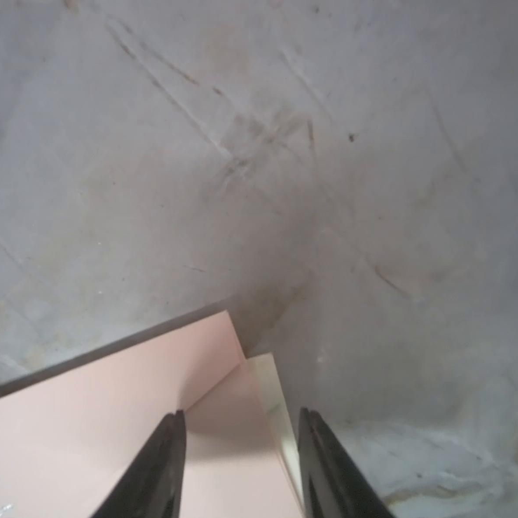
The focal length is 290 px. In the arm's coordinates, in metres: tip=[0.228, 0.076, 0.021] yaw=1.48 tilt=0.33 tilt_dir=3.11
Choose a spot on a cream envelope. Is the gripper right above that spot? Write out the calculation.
Cream envelope: pixel (40, 450)
Where the gripper would land: (244, 412)
Error right in the picture ~ -0.073 m
Error up in the picture ~ -0.015 m
Picture right, in the arm's axes = (cos(yaw), sin(yaw)) = (cos(1.48), sin(1.48)) = (0.091, 0.996)
Picture up, in the arm's axes = (-sin(yaw), cos(yaw)) = (-0.996, 0.091)
Move = error right * picture right + error up * picture up = -0.073 * (0.091, 0.996) + (-0.015) * (-0.996, 0.091) = (0.008, -0.074) m
Target = tip + move = (0.228, 0.076) + (0.008, -0.074) = (0.236, 0.002) m
Distance to move = sqrt(0.008**2 + (-0.074)**2) = 0.074 m
Lined up (within 0.02 m)? 0.074 >= 0.02, so no
